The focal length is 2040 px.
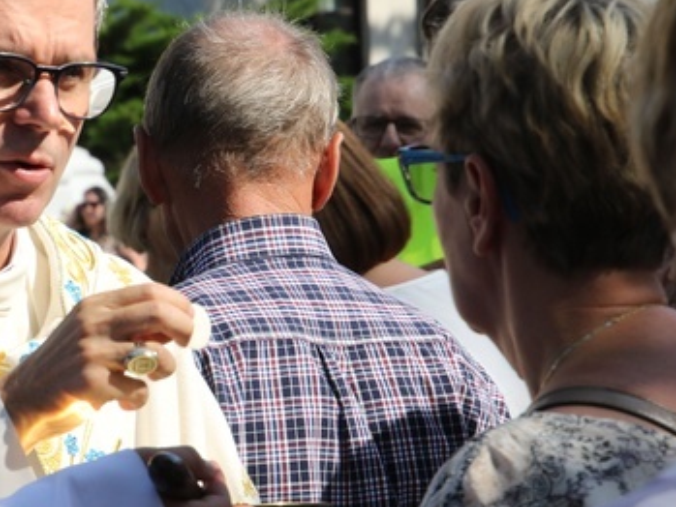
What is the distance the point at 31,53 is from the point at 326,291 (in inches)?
29.6

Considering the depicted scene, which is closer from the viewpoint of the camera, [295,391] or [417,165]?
[417,165]

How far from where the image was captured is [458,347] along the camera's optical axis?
3.63 metres

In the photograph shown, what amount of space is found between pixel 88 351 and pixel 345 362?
941 mm

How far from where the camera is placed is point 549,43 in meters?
2.24

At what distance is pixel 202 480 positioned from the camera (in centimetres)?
243

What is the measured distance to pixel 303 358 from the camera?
134 inches

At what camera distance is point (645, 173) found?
63.9 inches

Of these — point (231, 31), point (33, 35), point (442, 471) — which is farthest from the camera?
point (231, 31)

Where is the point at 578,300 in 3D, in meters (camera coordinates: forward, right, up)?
(2.28, 0.27, -0.05)

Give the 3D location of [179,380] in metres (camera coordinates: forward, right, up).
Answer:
(3.12, -0.24, -0.20)

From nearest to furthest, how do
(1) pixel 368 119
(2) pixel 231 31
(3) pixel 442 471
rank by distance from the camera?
(3) pixel 442 471 < (2) pixel 231 31 < (1) pixel 368 119

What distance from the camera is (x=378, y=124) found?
5.99 meters

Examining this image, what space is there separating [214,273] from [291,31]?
487 mm

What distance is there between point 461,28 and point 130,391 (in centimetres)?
67

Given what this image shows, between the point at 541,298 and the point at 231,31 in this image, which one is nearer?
the point at 541,298

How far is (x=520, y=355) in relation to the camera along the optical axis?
7.58ft

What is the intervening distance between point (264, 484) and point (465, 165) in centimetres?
117

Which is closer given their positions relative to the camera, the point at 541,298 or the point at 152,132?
the point at 541,298

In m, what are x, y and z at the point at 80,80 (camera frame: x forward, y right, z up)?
(3.17, -0.40, 0.27)

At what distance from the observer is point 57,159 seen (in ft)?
10.2

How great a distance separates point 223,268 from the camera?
3.58 metres

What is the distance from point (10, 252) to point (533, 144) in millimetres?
1195
